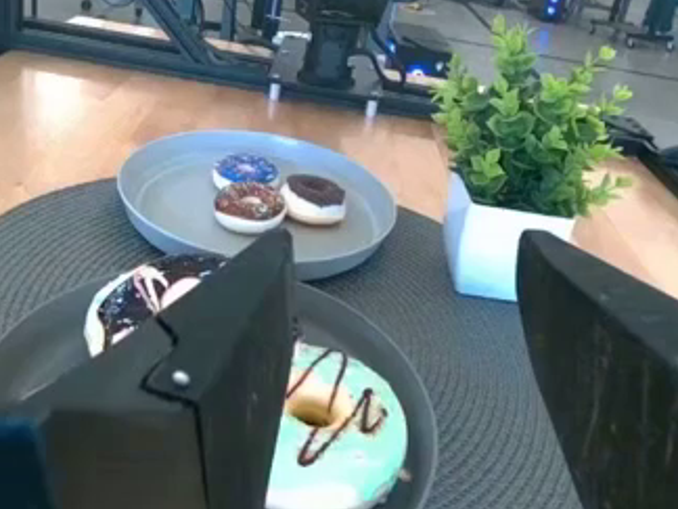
What's the left-right separation from the fingertips to the tiny purple donut near (243, 168)?
A) 8 cm to the right
B) 8 cm to the left
B) 8 cm to the left

Forward distance along the tool axis, fingertips to the tiny purple donut near (243, 168)?
A) 37 cm
B) 11 cm
C) 20 cm
D) 67 cm
A) 37 cm

